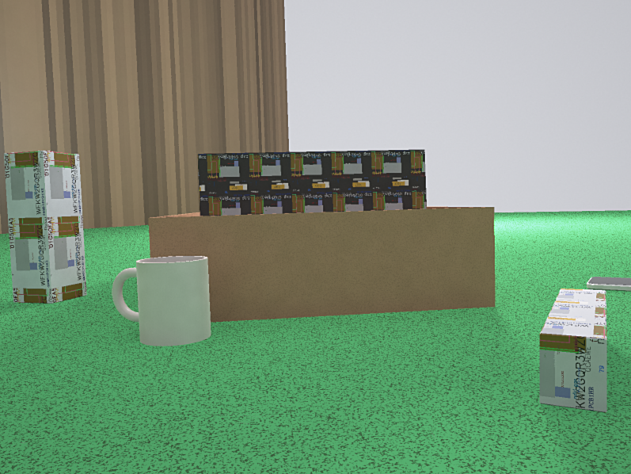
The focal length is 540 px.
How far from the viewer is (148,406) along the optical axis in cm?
35.5

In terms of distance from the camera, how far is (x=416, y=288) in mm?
634

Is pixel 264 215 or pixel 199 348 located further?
pixel 264 215

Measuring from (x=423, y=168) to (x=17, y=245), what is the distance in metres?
0.586

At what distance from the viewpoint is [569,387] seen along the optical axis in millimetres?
329

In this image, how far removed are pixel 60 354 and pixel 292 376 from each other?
0.753 feet

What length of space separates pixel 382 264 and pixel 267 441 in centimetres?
35.7

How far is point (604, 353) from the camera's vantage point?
319mm

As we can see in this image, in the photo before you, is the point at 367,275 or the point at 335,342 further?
the point at 367,275

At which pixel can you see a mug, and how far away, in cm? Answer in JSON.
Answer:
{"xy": [169, 300], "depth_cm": 50.6}

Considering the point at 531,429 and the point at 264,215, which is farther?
the point at 264,215

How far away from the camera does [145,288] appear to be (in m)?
0.511

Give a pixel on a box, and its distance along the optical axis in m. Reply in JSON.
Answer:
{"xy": [575, 351], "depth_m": 0.326}

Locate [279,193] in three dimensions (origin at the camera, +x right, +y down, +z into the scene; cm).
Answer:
(-4.6, -5.6, 70.3)

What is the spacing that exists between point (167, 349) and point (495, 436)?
311mm

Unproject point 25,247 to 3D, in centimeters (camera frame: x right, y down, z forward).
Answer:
(-41.5, 1.5, 77.1)

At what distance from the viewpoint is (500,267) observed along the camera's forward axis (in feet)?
3.329

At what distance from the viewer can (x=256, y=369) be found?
1.400 feet

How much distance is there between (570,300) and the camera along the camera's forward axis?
17.30 inches
